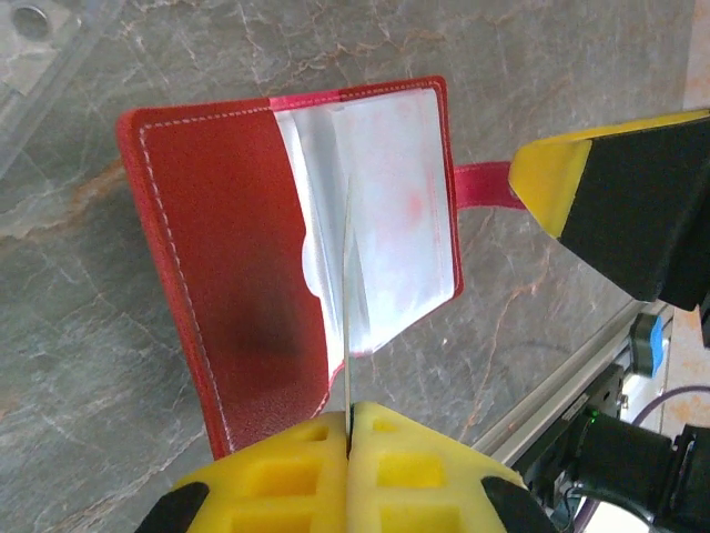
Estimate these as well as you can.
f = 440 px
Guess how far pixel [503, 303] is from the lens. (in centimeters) 26.4 centimeters
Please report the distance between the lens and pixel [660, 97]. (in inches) 16.1 inches
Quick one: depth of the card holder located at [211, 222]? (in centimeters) 11.3 centimeters
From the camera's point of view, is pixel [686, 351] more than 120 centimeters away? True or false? False
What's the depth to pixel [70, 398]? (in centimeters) 11.5 centimeters
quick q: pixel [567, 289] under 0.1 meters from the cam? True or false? False
